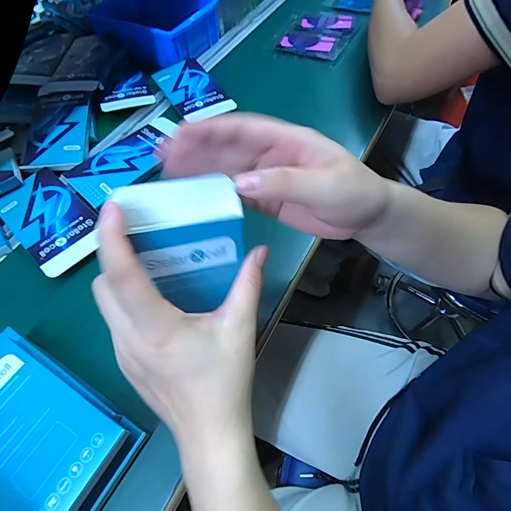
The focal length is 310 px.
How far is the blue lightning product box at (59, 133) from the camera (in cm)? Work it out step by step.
Opposite edges: (64, 104), (64, 170)
Actual span ≈ 9.1 cm
Span in the image = 170 - 104 = 66 px
Distance from the camera = focal length * actual span / span in the image = 310 * 9.1 / 66 = 42.7 cm
